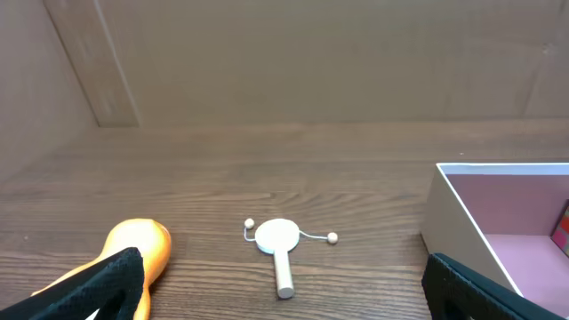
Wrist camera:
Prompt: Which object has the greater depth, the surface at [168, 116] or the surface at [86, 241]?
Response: surface at [168, 116]

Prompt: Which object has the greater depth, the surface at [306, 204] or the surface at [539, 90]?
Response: surface at [539, 90]

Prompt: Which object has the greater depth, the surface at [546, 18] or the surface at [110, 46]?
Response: surface at [110, 46]

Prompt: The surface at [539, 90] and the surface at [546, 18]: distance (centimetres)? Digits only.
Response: 12.1

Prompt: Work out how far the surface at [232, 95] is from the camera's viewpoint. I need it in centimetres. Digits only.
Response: 58.8

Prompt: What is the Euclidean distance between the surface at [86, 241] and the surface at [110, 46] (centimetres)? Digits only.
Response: 40.4

